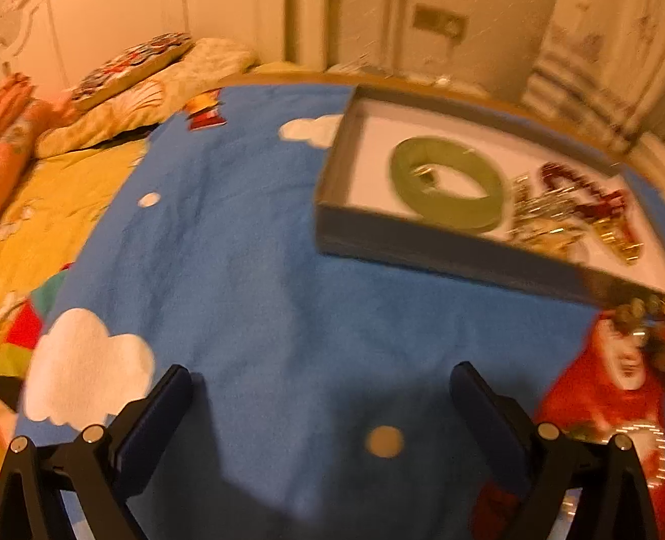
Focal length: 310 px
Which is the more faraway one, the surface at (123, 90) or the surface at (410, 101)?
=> Probably the surface at (123, 90).
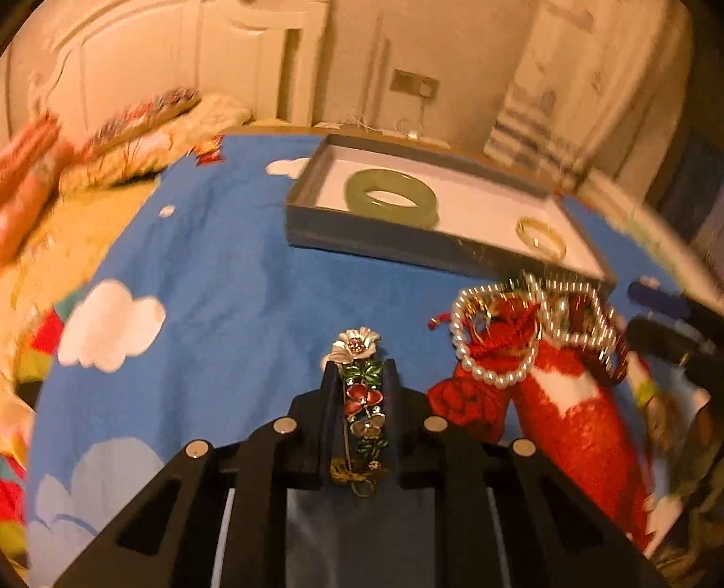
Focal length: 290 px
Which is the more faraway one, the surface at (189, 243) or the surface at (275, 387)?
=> Probably the surface at (189, 243).
